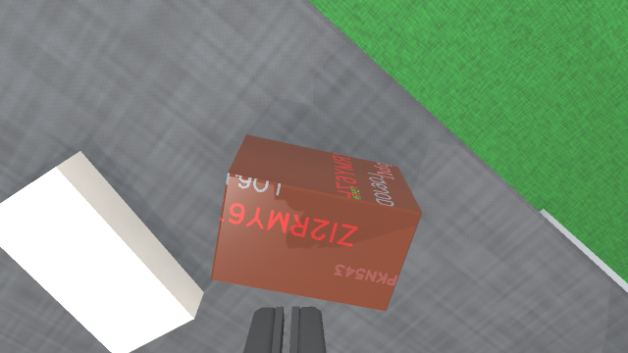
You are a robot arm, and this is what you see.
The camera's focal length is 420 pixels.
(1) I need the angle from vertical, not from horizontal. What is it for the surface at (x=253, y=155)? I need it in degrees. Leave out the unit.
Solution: 0
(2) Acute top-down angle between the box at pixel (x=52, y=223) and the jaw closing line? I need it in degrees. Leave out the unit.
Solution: 60
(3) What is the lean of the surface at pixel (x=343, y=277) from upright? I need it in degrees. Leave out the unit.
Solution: 90
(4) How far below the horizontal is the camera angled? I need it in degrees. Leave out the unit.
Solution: 67
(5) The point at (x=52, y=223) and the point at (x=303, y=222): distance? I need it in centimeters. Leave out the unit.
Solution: 11.4
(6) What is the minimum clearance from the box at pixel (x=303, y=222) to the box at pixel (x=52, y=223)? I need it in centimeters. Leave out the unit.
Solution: 3.7
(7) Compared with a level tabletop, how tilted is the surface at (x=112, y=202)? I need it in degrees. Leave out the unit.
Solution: 90
